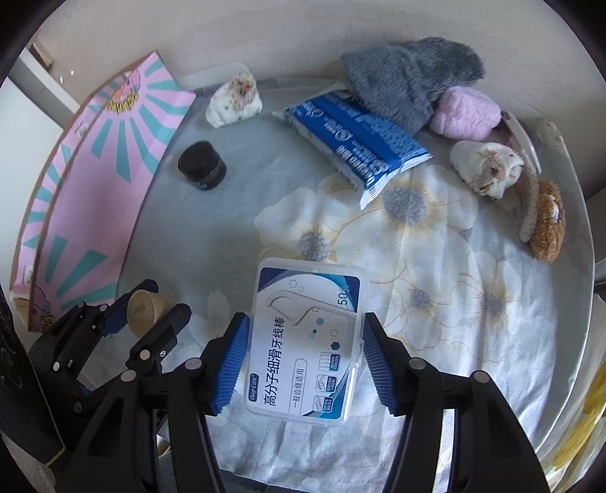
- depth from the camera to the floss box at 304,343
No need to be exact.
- It's roughly 10cm from the lens.
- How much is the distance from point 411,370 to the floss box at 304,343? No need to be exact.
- 5cm or so.
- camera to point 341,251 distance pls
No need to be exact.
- Looks like 15cm.
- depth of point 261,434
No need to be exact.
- 12cm or so.
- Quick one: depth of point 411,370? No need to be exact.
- It's about 7cm away.
